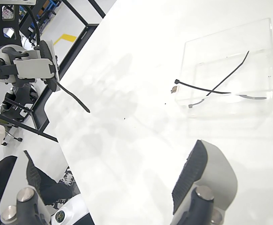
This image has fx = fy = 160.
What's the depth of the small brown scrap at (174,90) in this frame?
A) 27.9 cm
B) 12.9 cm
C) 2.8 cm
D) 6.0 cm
A) 27.9 cm
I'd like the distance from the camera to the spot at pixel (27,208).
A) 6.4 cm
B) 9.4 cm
A) 6.4 cm
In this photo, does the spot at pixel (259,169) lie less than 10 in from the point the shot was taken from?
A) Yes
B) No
A) Yes
